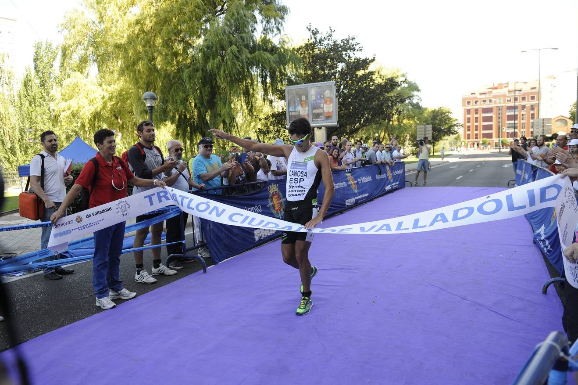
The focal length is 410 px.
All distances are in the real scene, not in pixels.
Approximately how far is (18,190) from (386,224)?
2698 centimetres

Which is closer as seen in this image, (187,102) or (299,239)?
(299,239)

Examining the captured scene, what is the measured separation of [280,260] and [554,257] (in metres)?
3.95

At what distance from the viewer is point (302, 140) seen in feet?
14.9

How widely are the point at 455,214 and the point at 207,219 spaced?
3684 mm

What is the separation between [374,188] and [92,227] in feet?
37.3

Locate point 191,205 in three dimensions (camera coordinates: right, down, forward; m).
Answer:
(-1.37, 0.19, 5.86)

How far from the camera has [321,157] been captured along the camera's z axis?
4567mm

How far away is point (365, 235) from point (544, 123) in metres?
36.0

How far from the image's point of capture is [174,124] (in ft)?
67.2

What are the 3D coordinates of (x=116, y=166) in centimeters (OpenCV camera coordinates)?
(-218, -33, 524)

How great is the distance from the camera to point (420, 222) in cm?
439

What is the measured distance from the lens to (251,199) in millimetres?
7934

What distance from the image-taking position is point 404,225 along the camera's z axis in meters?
4.47

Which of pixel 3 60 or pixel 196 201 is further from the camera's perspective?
pixel 3 60

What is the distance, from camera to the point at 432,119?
62.3 metres

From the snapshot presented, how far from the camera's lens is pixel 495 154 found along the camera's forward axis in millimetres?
75601

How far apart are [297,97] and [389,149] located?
7.11 m

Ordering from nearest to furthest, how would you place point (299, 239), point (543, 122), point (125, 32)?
point (299, 239)
point (125, 32)
point (543, 122)

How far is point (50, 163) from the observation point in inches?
244

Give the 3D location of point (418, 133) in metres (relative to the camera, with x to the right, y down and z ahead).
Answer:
(12.59, -5.70, 40.25)

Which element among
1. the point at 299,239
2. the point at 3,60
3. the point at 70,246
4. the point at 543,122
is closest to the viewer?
the point at 299,239

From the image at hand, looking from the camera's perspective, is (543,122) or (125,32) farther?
(543,122)
